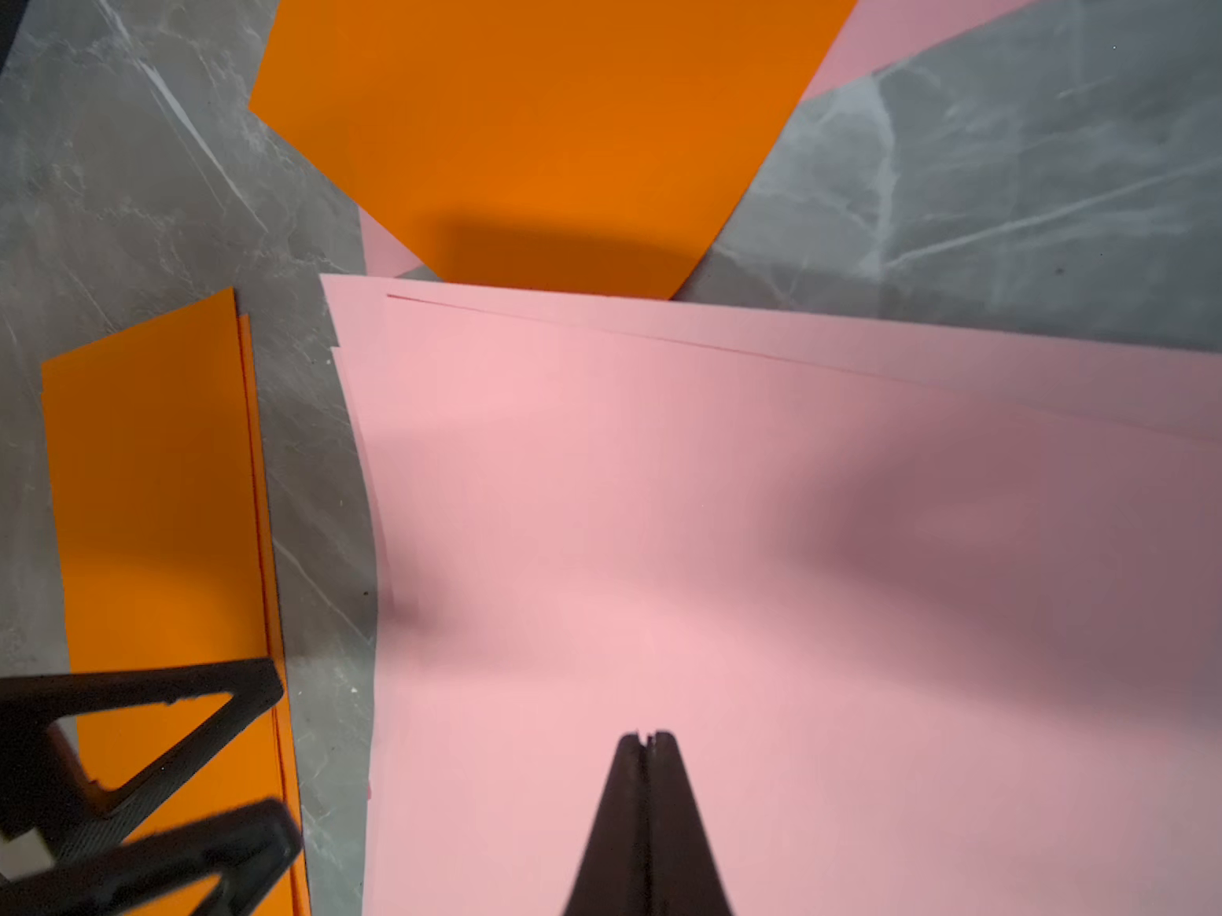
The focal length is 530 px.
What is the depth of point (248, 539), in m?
0.239
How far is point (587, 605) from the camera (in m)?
0.163
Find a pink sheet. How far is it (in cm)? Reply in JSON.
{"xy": [818, 699], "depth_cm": 13.5}
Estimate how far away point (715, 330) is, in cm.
14.2
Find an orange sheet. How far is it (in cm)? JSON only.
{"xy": [550, 142], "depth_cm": 16.2}
